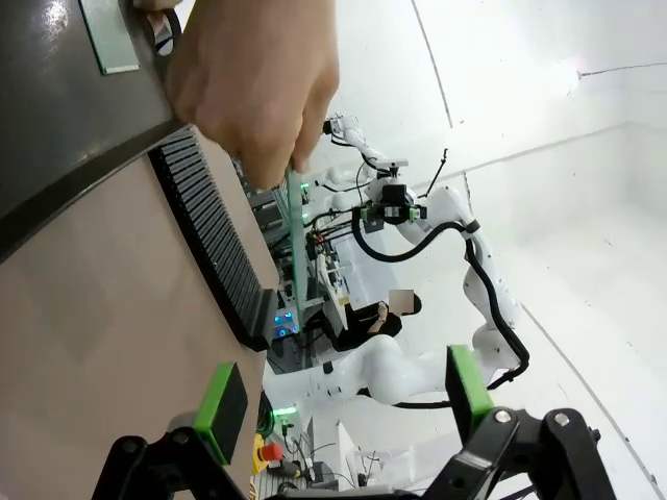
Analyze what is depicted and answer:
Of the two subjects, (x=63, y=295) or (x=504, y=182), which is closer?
(x=63, y=295)

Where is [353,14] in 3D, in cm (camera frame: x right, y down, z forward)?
(22.7, -264.7, 355.5)

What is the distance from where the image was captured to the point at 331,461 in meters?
1.20

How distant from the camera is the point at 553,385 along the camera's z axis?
9.221 feet

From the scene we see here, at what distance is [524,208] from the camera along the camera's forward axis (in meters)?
4.68

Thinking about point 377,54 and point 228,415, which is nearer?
point 228,415

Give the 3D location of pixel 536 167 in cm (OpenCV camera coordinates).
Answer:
(268.1, -116.5, 440.2)

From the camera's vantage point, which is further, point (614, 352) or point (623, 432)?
point (614, 352)

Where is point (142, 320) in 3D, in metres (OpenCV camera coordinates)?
(-0.214, 0.073, 0.382)

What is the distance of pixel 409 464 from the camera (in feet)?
3.88

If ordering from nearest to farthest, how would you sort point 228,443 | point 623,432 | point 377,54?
point 228,443 < point 623,432 < point 377,54

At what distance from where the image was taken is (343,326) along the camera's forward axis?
114.21 inches

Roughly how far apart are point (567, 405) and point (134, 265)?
3341 mm

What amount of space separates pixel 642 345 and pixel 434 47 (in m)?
3.84

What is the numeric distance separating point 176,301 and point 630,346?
3.85 m

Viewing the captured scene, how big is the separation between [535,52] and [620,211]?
106.54 inches

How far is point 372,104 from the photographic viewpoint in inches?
159.68

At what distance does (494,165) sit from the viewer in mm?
4400

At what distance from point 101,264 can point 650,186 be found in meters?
6.12

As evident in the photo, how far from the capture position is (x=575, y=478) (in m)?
0.06

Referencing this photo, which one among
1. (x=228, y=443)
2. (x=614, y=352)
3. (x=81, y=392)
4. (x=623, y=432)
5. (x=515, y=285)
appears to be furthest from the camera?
(x=515, y=285)

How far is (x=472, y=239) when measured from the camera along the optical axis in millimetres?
932

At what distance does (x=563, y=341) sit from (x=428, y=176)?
248.5 cm
